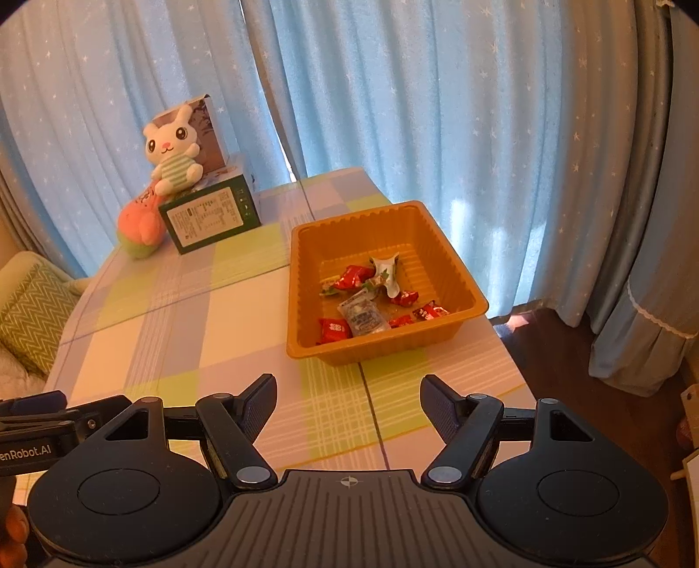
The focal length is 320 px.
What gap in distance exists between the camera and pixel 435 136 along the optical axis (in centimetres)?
82.0

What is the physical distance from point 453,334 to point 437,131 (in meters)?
0.69

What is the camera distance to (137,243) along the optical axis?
26.30 inches

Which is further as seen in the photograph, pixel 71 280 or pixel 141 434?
pixel 71 280

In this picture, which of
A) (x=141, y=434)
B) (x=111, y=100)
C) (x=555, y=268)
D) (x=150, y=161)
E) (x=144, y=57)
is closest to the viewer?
(x=141, y=434)

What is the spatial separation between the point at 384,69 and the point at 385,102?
0.10 meters

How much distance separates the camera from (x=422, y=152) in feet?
2.80

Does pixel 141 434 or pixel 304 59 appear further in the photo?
pixel 304 59

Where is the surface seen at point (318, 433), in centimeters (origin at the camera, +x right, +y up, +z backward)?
(-3.0, -13.7, -32.7)

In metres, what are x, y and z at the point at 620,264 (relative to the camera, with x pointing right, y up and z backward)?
(1.011, 0.142, -0.899)

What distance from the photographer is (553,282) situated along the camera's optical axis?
3.857ft

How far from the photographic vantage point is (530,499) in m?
0.04

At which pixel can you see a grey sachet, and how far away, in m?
(363, 314), 0.396 m

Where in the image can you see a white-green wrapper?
[387,271]

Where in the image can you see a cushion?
(30, 314)

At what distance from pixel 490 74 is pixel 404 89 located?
253 millimetres

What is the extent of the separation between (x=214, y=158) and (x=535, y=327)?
1342mm

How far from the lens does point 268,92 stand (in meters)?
0.71

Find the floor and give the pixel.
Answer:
(568, 394)

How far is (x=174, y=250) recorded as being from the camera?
0.70m

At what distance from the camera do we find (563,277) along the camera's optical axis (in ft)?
3.74
